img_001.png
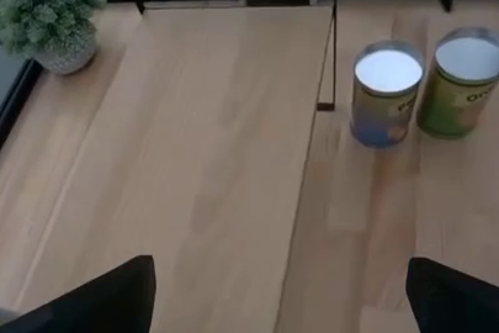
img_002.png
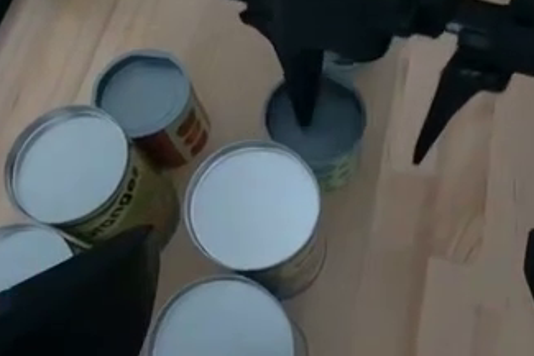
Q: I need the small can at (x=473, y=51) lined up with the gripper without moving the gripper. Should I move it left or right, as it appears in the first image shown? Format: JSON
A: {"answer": "left"}
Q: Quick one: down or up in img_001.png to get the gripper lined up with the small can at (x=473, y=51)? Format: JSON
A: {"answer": "up"}
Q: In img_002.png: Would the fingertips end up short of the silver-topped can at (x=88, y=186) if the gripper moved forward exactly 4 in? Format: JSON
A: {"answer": true}
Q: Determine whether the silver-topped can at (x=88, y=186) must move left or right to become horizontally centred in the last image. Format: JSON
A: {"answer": "right"}
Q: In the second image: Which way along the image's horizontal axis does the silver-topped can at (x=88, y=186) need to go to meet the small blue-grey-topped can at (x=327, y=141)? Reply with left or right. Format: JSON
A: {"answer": "right"}
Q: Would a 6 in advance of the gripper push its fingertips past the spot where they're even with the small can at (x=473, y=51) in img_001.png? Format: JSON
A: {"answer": false}
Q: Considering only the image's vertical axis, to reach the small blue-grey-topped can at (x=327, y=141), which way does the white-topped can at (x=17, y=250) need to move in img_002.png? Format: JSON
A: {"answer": "up"}
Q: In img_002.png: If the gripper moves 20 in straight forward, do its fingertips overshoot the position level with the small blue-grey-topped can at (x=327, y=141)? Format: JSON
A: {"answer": true}
